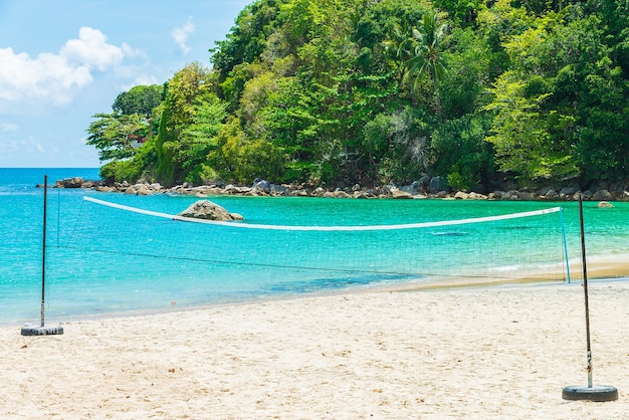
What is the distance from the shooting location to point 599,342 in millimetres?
9727

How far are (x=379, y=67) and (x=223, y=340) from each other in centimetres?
5499

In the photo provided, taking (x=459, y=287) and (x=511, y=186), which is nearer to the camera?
(x=459, y=287)

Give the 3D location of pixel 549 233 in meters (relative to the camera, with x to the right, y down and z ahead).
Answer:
(9.16, 0.92, 29.77)

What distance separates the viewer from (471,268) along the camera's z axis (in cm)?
2028

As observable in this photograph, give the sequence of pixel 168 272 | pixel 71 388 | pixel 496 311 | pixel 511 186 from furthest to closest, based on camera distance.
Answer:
pixel 511 186 > pixel 168 272 > pixel 496 311 > pixel 71 388

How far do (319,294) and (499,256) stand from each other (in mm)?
8527

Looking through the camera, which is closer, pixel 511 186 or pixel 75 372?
pixel 75 372

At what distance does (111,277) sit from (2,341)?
31.3ft

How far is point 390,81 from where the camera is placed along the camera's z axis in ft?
208

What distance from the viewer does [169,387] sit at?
25.8 feet

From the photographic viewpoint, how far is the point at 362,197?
60.8 metres

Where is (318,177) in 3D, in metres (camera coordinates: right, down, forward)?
(0.31, -2.83, 66.12)

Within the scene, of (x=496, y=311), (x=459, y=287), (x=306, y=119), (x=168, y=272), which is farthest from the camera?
(x=306, y=119)

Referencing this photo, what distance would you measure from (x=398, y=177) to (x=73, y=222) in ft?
87.7

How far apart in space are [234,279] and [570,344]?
1085 centimetres

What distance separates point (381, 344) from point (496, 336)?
1.64 meters

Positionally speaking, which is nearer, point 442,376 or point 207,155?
point 442,376

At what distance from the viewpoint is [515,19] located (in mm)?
56906

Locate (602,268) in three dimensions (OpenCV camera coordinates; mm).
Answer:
(7310, 1493, 19359)

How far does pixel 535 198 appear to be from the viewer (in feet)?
169

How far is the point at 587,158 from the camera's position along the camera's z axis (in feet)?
161

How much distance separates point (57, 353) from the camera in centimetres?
968
